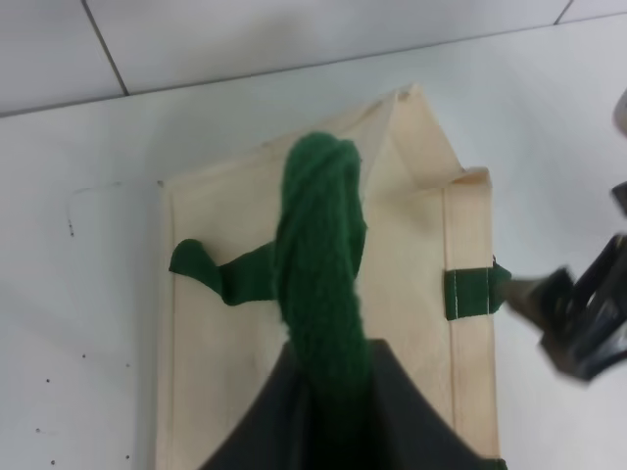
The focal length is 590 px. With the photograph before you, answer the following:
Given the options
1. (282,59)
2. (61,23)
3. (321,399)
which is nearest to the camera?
(321,399)

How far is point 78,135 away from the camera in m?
0.487

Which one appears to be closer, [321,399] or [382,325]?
[321,399]

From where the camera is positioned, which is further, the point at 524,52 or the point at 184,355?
the point at 524,52

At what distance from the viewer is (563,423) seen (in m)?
0.463

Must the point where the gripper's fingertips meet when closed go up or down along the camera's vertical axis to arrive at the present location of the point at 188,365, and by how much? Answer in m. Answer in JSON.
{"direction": "down", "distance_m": 0.065}

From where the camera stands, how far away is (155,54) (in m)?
0.461

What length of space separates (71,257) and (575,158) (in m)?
0.424

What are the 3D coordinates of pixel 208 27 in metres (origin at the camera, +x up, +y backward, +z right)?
(0.157, -0.445, -0.082)

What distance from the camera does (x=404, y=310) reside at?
1.470ft

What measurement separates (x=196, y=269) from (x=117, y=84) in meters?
0.171

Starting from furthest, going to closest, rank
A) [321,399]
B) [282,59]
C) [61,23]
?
1. [282,59]
2. [61,23]
3. [321,399]

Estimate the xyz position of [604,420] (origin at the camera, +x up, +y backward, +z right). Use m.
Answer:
(-0.141, -0.466, 0.222)

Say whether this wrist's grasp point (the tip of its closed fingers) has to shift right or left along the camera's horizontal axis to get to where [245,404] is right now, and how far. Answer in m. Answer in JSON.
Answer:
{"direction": "left", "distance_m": 0.057}

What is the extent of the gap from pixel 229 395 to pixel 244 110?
23.3cm

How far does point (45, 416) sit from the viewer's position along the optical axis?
433 mm

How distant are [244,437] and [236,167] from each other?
1.329 ft

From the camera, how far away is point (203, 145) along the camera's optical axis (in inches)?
19.34

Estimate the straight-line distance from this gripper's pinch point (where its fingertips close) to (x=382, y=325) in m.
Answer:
0.323

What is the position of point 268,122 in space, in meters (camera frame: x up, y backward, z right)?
(0.098, -0.502, -0.042)

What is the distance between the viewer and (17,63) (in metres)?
0.437

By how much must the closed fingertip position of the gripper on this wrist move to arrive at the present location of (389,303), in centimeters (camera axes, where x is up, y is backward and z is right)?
(-1.8, -32.3, 5.0)

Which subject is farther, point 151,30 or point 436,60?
point 436,60

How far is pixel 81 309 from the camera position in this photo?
45.2cm

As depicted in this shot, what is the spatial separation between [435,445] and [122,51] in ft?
1.426

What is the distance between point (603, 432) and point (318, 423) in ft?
1.440

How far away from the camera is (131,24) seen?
42.4 centimetres
